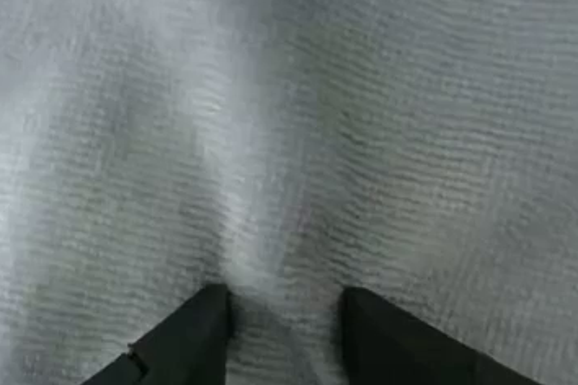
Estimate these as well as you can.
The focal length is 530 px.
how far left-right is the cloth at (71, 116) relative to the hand 1.7 inches left
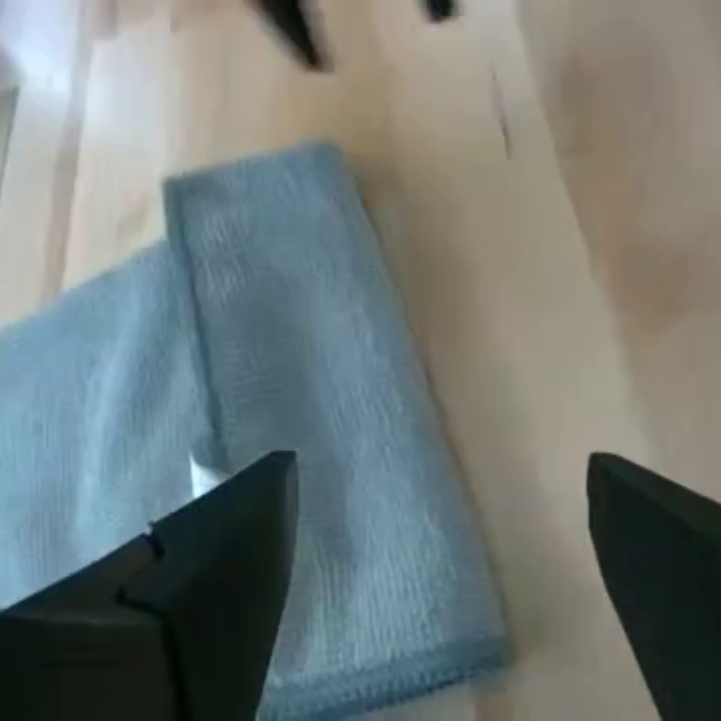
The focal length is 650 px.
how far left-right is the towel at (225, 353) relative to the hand 2.0 inches left
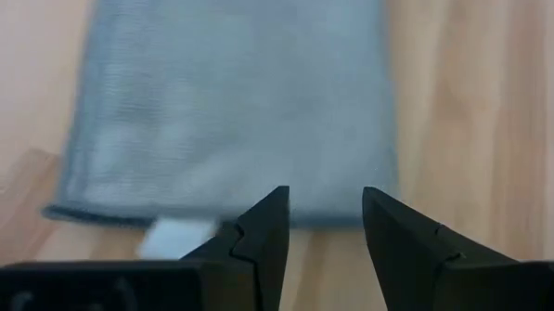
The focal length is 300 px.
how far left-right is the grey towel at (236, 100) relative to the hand 1.6 inches left
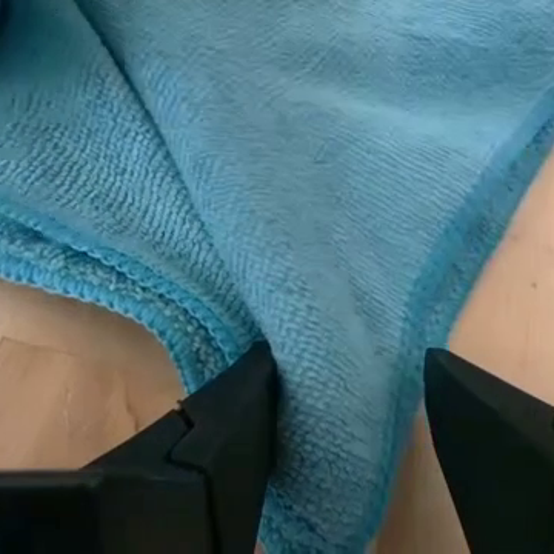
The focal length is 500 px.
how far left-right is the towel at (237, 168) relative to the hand 1.0 inches left
